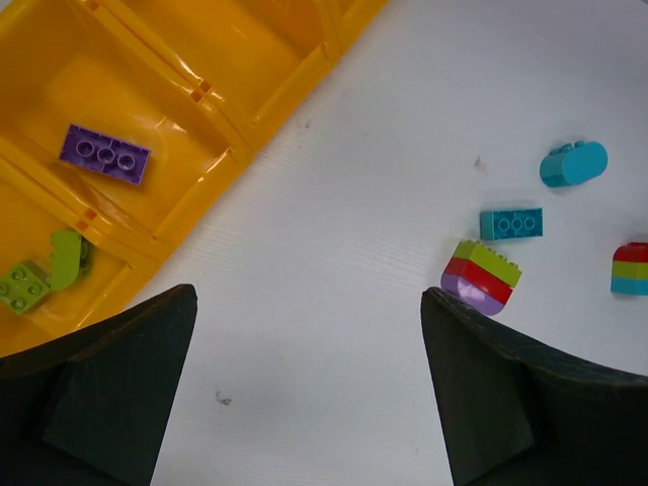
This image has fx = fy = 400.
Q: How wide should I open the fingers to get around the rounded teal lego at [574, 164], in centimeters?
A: 5
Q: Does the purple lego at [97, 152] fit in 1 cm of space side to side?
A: no
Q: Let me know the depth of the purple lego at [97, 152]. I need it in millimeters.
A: 313
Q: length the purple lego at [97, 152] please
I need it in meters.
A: 0.06
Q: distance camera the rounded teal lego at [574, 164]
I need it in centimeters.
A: 42
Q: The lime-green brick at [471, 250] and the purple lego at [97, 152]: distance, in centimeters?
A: 35
